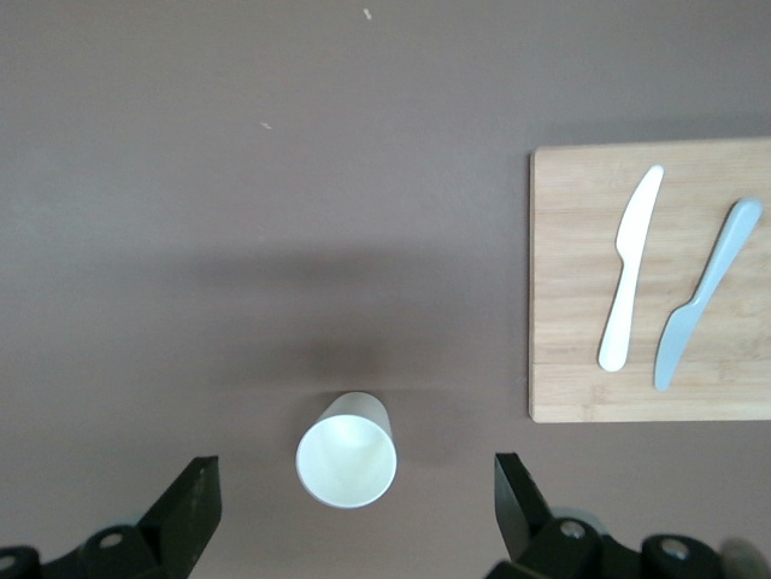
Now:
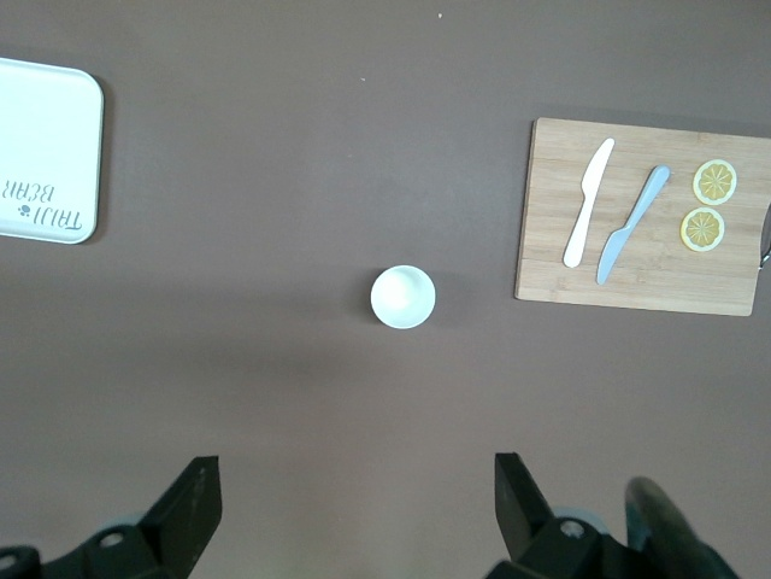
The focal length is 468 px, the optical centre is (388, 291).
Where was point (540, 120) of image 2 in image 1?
[539, 152]
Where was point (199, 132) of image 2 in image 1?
[49, 227]
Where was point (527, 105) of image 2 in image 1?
[517, 129]
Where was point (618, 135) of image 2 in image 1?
[669, 160]
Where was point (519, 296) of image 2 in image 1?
[536, 417]
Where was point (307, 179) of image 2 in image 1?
[205, 277]
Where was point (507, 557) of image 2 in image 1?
on the gripper
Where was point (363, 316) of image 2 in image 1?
hidden
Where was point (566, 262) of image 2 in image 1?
[604, 363]
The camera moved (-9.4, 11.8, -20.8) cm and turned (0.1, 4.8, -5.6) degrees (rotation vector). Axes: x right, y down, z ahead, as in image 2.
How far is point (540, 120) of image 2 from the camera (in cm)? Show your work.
In image 1: (539, 152)
Lens distortion: small
With the camera's turn undone = (539, 152) rotated by (-0.1, -4.8, 5.6) degrees = (509, 169)
Disparity in y = 169 - 120 = 49 px
Pixels from centre = 169 - 291 = -122 px
Depth = (focal length · move down - pixels from centre · move ahead) / disparity = (468 · 11.8 - (-122) · (-20.8)) / 49 = (5522.4 - 2537.6) / 49 = 2984.8 / 49 = 60.9 cm
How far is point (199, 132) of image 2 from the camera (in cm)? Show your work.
In image 1: (49, 227)
Lens distortion: small
With the camera's turn undone = (49, 227) rotated by (-0.1, -4.8, 5.6) degrees = (-6, 187)
Disparity in x = -6 - 199 = -205 px
Pixels from centre = -6 - 388 = -394 px
Depth = (focal length · move right - pixels from centre · move ahead) / disparity = (468 · (-9.4) - (-394) · (-20.8)) / (-205) = (-4399.2 - 8195.2) / (-205) = -12594.4 / (-205) = 61.4 cm
